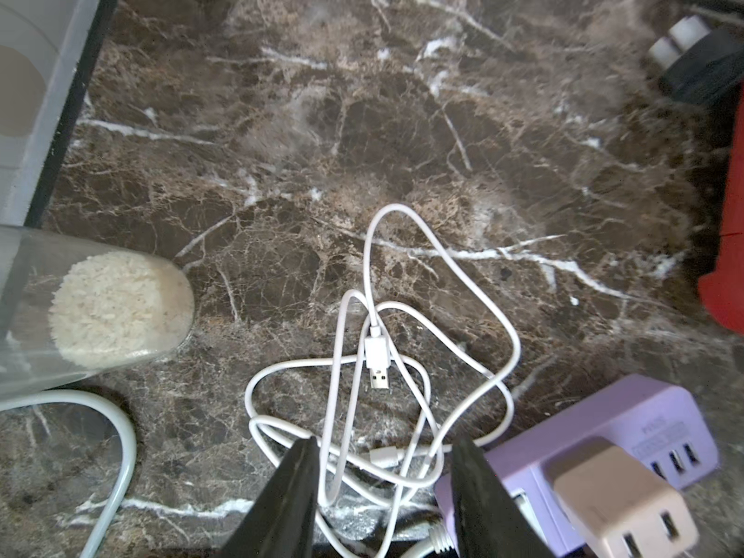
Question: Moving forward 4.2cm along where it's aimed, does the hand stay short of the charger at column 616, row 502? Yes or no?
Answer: No

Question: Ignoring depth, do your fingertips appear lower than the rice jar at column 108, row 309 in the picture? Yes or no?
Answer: Yes.

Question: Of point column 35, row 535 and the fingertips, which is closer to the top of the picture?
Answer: The fingertips are closer to the top edge than point column 35, row 535.

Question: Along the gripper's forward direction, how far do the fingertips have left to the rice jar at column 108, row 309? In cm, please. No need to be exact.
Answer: 6cm or so.

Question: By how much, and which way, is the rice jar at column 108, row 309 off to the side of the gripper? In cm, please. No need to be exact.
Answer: 13cm to the left.

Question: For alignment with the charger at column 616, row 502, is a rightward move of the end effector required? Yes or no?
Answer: Yes

